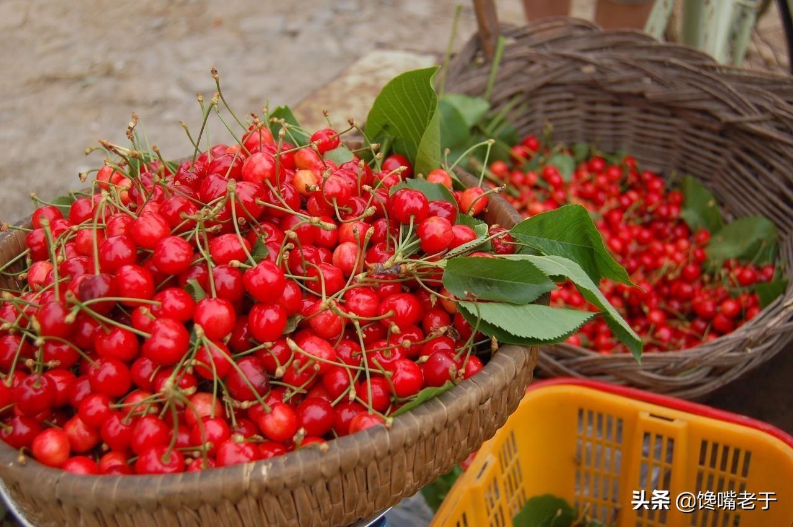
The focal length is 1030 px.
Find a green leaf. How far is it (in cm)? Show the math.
Position in the image: (524, 321)
Edges: (462, 314), (591, 317)
Apparent span = √((591 − 462)² + (317 − 314)²) = 129 px
Physical span ≈ 5.9 cm
Depth = focal length × physical span ÷ apparent span = 1030 × 5.9 ÷ 129 = 47.1 cm
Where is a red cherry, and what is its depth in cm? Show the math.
Position in the image: (166, 342)
Edges: (153, 361), (178, 322)
Apparent span = √((178 − 153)² + (361 − 322)²) = 46 px
Physical span ≈ 2.0 cm
Depth = focal length × physical span ÷ apparent span = 1030 × 2.0 ÷ 46 = 44.8 cm
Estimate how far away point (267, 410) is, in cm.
43.9
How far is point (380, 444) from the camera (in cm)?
41.9
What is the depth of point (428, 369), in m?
0.46
